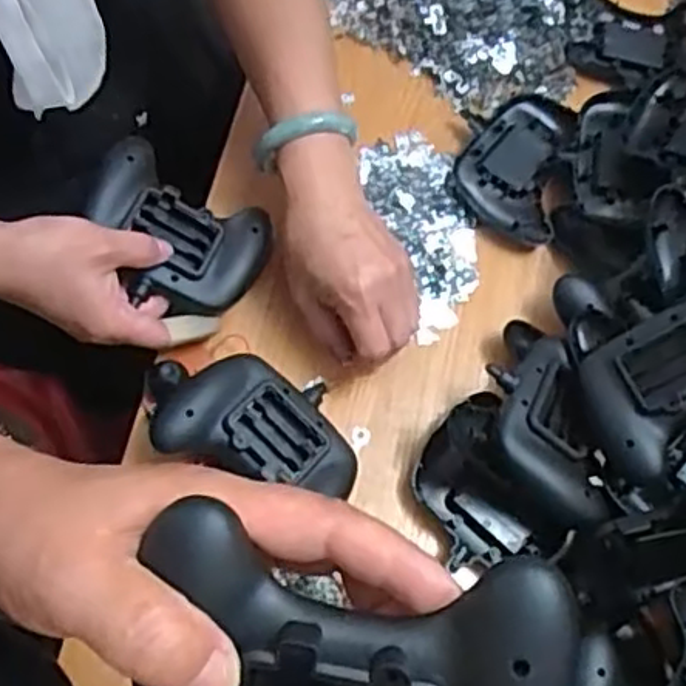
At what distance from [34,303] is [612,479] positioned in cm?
37.4

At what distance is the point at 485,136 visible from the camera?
0.704 m

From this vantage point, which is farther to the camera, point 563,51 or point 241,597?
point 563,51

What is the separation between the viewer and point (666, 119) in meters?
0.658

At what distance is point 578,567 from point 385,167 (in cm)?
32.6

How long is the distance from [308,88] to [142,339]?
0.713 feet

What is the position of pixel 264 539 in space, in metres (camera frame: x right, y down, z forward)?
(-0.022, 0.056, 0.247)

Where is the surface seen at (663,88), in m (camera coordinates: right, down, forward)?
(0.245, -0.194, 0.672)

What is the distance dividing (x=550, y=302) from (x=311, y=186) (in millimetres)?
203

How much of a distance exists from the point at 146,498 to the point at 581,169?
0.534m

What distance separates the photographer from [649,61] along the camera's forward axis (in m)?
0.768

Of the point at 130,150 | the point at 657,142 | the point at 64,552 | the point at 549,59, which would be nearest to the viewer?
the point at 64,552

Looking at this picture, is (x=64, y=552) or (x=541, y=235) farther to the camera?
(x=541, y=235)

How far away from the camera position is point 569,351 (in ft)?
1.943

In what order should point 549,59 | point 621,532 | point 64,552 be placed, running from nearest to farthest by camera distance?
point 64,552 < point 621,532 < point 549,59

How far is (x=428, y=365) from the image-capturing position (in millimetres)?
622

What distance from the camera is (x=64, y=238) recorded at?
1.644 feet

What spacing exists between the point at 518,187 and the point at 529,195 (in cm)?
1.0

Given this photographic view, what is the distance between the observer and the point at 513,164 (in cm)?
69.5

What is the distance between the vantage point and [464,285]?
0.655m

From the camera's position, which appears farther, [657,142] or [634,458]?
[657,142]

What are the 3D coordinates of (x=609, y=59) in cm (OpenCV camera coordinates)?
(23.0, -24.6, 76.0)

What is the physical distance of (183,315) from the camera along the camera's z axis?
573 mm
